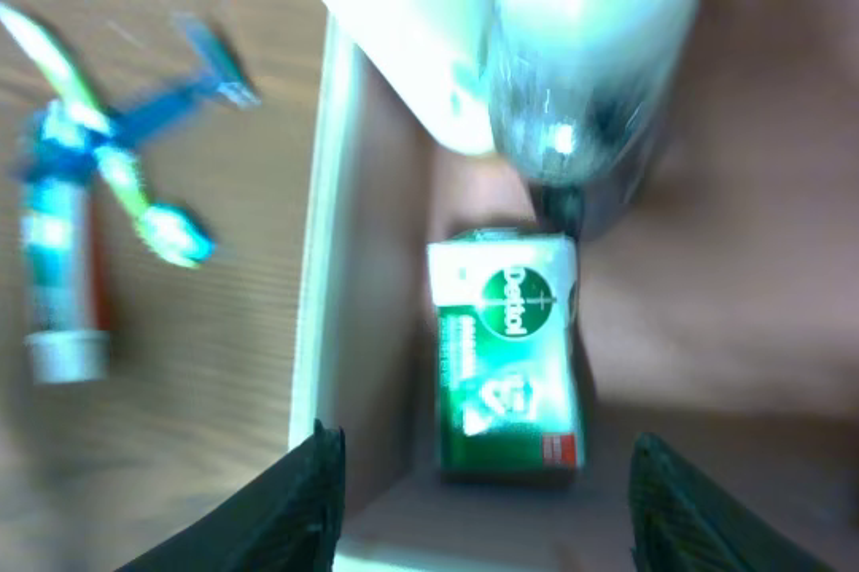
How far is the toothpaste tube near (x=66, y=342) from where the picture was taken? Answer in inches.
Close to 9.8 inches.

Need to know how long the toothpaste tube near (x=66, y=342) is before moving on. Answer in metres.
It's 0.103 metres long.

